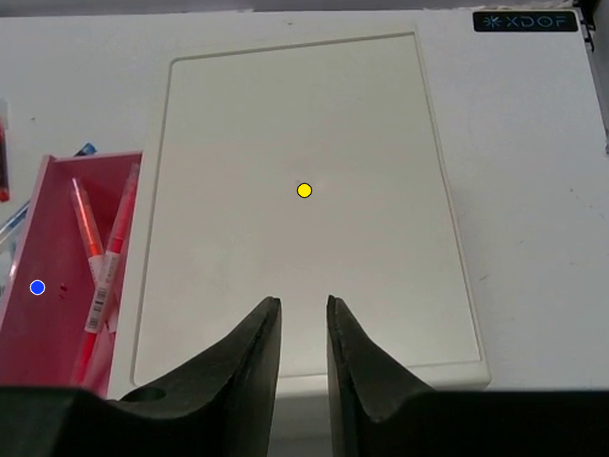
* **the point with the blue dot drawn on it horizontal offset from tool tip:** left by 6.1 in
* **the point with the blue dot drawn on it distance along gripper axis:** 2.8 in
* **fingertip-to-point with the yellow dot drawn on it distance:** 4.6 in
